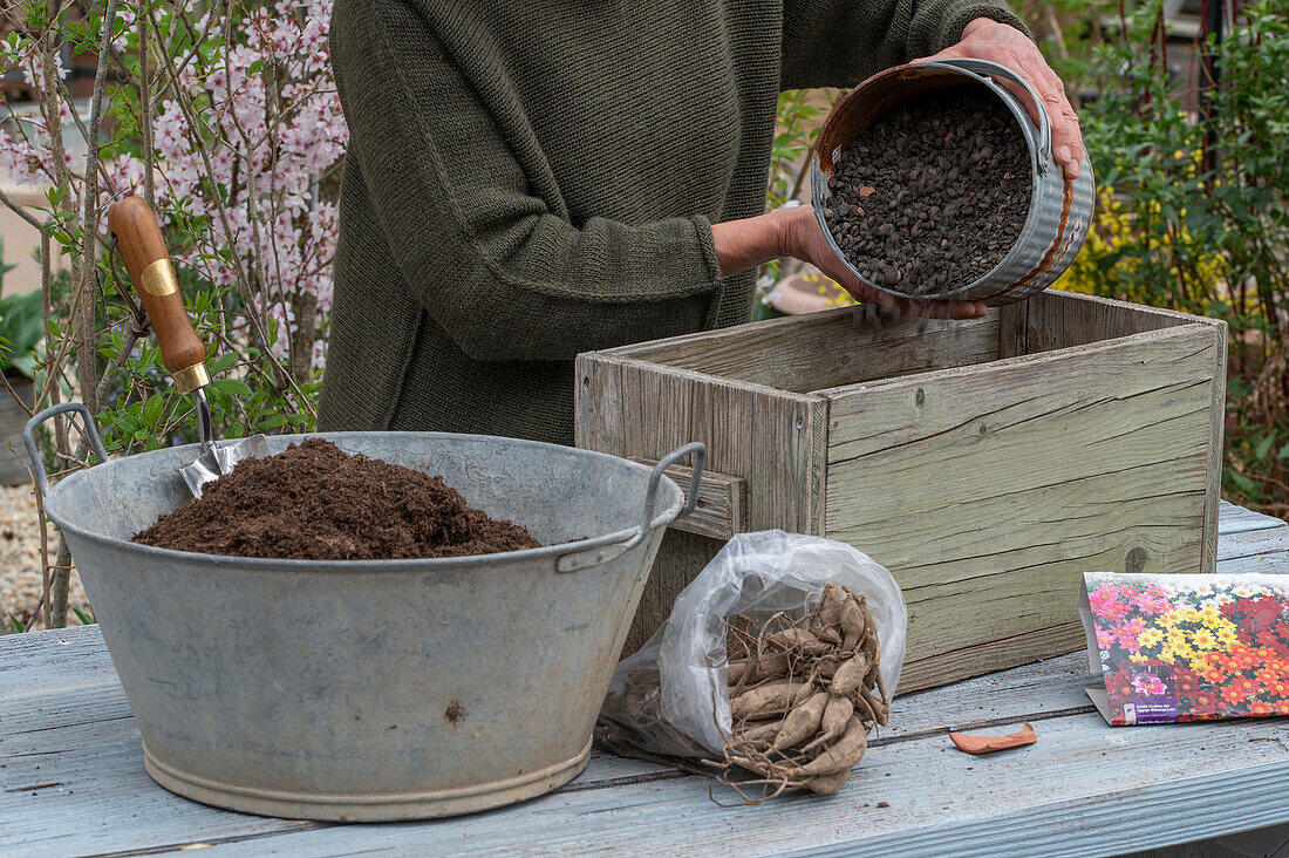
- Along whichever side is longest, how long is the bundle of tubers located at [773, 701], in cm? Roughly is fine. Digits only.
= 17
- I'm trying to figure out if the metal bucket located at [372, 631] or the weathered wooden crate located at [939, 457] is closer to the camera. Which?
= metal bucket
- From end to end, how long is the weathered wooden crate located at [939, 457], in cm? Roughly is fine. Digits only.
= 45
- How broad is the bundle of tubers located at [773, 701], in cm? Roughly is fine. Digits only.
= 11
